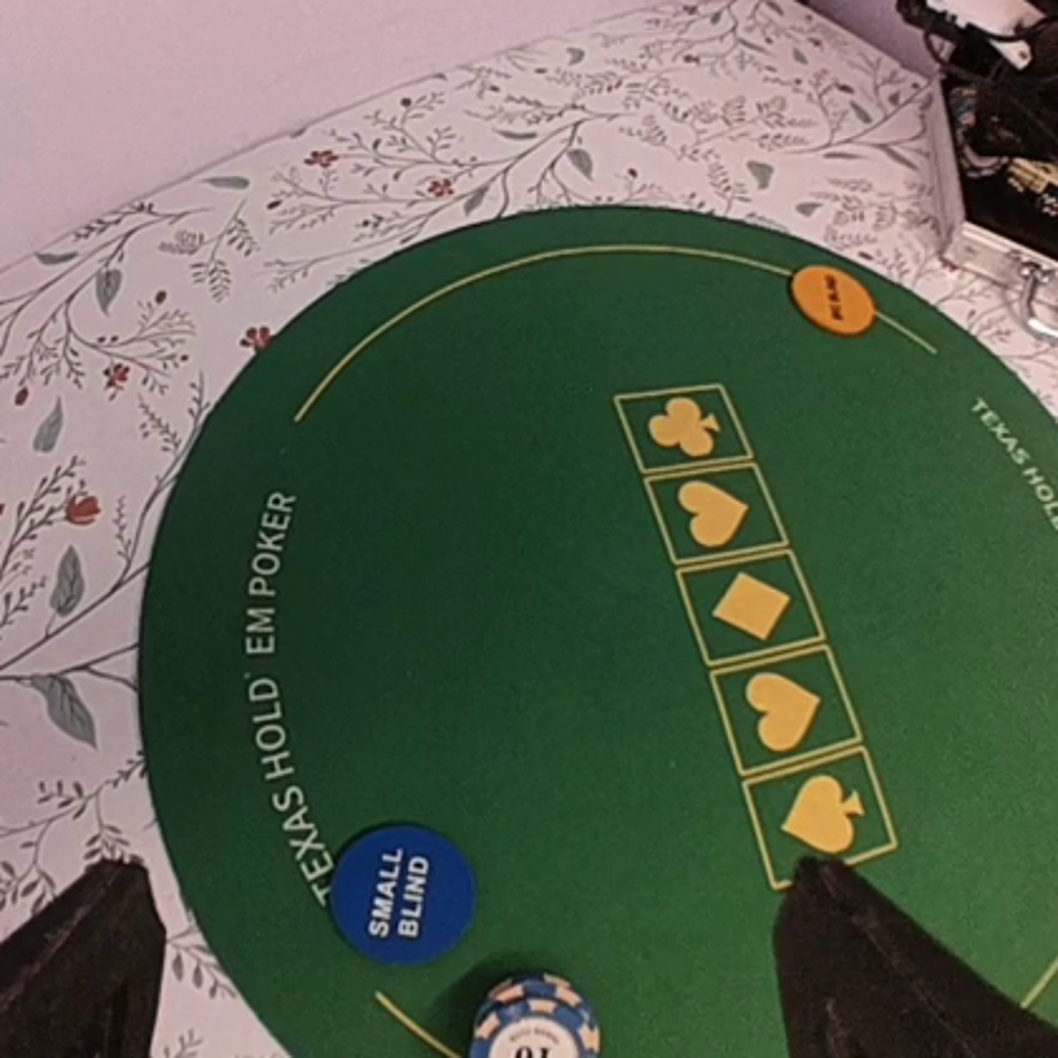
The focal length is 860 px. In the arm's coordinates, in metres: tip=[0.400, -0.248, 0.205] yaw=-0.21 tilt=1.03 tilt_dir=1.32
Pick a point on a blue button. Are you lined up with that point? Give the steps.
Blue button: pixel (404, 893)
Where the gripper would land, going straight down: (430, 958)
Error right in the image ≈ -0.009 m
Error up in the image ≈ 0.023 m
Image right, in the arm's axes = (cos(yaw), sin(yaw)) = (cos(-0.21), sin(-0.21)) = (0.978, -0.208)
Image up, in the arm's axes = (-sin(yaw), cos(yaw)) = (0.208, 0.978)
Move = error right × image right + error up × image up = -0.009 × (0.978, -0.208) + 0.023 × (0.208, 0.978) = (-0.004, 0.024) m
Goal = tip + move = (0.400, -0.248) + (-0.004, 0.024) = (0.396, -0.224) m
Length of the move = √((-0.004)² + 0.024²) = 0.024 m
Lined up (within 0.02 m)? 0.024 ≥ 0.02, so no
